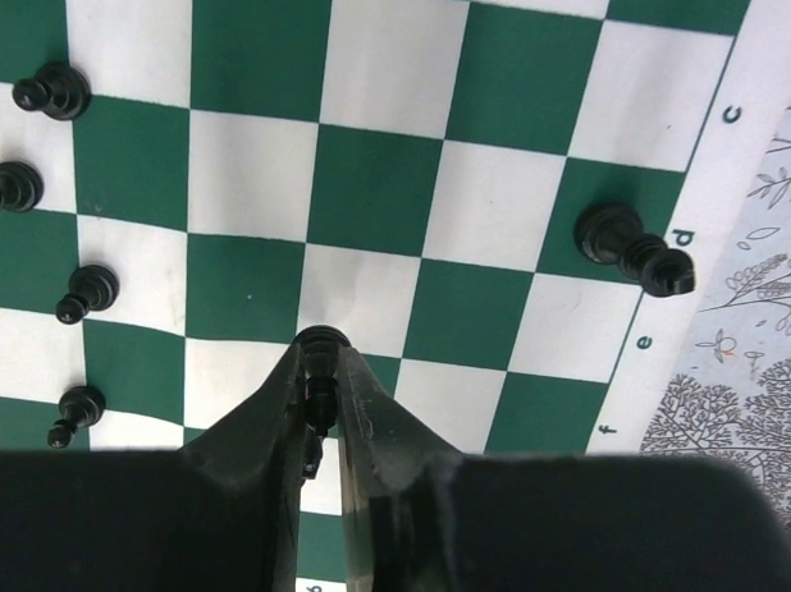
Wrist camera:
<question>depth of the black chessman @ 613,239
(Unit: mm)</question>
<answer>160 mm</answer>
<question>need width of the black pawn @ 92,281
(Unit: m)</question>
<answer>0.014 m</answer>
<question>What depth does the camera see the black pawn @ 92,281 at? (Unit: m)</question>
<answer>0.177 m</answer>
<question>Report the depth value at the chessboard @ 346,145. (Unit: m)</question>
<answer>0.164 m</answer>
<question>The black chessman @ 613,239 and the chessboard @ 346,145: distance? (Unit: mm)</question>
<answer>83 mm</answer>
